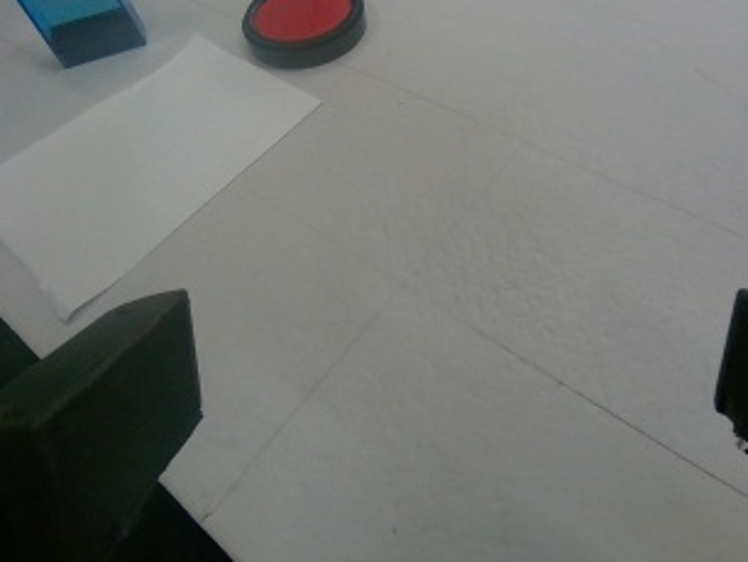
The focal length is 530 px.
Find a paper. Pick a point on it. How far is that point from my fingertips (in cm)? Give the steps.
Where the fingertips would meet: pixel (449, 306), depth ≈ 11.2 cm
Paper: pixel (101, 189), depth ≈ 25.4 cm
Forward = object depth - fingertip depth = 25.4 - 11.2 = 14.2 cm
Right of the fingertips ≈ -15.6 cm
Down from the fingertips ≈ -4.8 cm
Distance = √(forward² + right² + down²) = √(14.2² + (-15.6)² + (-4.8)²) = 21.6 cm
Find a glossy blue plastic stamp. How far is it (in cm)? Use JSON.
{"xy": [81, 13], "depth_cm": 28.8}
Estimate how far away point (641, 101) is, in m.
0.250
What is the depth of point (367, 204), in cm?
23.4
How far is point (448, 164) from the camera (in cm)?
24.1
